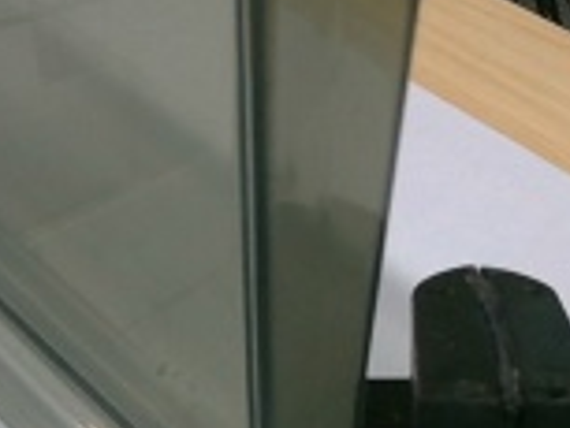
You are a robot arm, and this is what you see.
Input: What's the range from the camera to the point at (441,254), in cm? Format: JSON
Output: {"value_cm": 22.4}
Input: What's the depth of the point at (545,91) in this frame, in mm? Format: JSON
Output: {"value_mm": 309}
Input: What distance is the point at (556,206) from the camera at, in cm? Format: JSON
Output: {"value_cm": 23.6}
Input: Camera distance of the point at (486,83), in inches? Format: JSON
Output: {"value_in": 12.3}
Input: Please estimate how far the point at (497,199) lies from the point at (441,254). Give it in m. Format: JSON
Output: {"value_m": 0.030}
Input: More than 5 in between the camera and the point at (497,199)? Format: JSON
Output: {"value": true}
